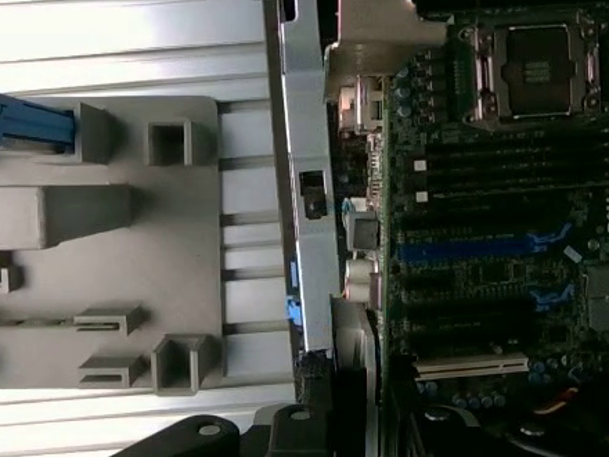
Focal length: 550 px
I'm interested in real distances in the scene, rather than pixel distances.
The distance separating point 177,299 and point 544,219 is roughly 26.3 cm.
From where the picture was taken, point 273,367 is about 40.1 cm away.
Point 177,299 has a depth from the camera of 39.4 cm.
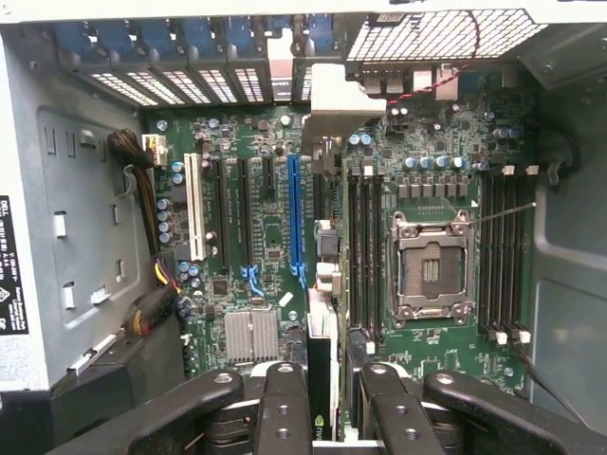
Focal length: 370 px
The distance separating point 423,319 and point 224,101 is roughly 24.8 cm.
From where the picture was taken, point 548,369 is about 31.3 cm away.
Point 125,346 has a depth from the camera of 23.5 cm.
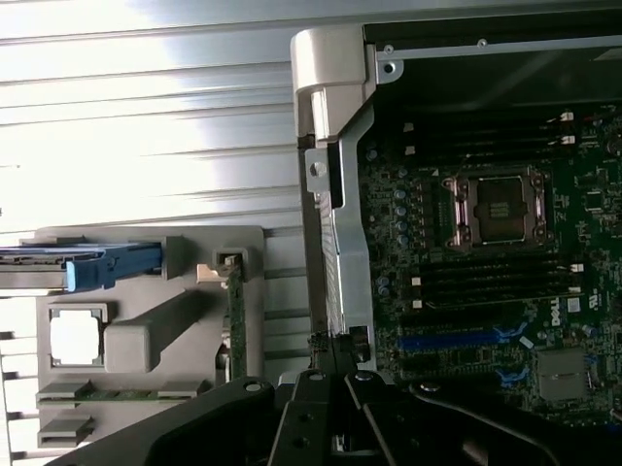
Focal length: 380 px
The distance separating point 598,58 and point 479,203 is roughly 13.6 cm.
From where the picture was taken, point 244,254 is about 32.6 cm away.
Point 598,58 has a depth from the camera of 24.7 cm.
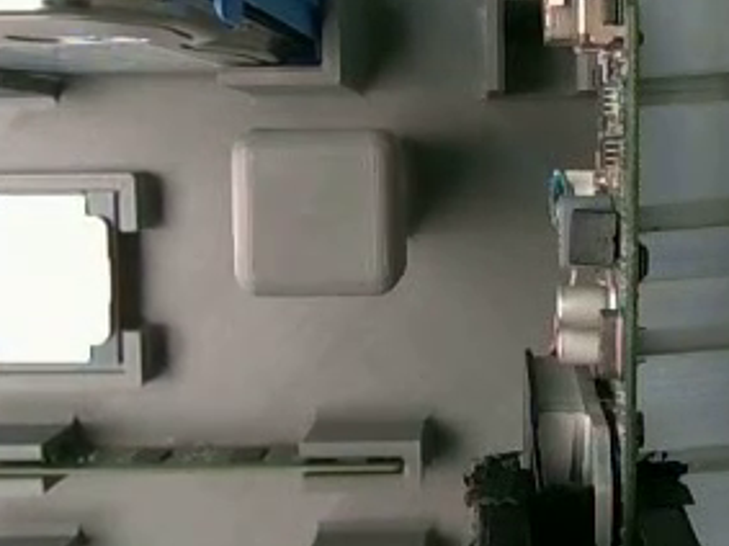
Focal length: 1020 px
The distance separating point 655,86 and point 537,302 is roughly 7.7 cm.
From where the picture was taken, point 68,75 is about 32.4 cm away.
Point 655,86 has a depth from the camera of 30.5 cm.
